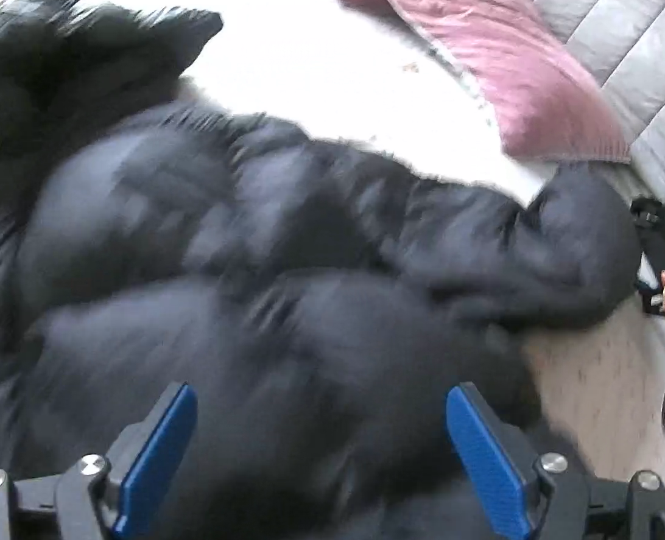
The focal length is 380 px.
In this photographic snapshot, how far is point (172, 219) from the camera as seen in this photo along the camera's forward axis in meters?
0.206

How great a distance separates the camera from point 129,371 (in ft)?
0.460

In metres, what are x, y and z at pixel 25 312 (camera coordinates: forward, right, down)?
(0.153, -0.168, 0.020)

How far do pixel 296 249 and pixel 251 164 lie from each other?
0.082 metres

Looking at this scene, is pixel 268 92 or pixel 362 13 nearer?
pixel 268 92

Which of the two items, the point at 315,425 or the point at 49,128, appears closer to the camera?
the point at 315,425

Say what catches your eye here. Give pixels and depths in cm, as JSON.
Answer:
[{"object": "pink pillow", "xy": [481, 48], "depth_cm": 55.8}, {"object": "big black puffer jacket", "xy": [225, 298], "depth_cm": 17.9}]

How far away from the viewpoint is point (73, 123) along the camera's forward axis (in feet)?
0.848

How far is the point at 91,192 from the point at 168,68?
22.9 centimetres

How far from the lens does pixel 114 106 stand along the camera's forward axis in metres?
0.286

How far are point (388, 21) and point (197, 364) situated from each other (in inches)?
36.68

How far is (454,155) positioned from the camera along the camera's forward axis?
1.703 ft

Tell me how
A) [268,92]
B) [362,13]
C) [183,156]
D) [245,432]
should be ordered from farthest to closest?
[362,13]
[268,92]
[183,156]
[245,432]

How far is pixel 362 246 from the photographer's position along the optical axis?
242 mm

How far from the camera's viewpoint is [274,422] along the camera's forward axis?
0.145 m

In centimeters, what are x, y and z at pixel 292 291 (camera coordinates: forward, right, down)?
(19.2, -2.1, 1.1)

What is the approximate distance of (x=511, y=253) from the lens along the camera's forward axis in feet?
0.820

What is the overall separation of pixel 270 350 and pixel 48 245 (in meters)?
0.146
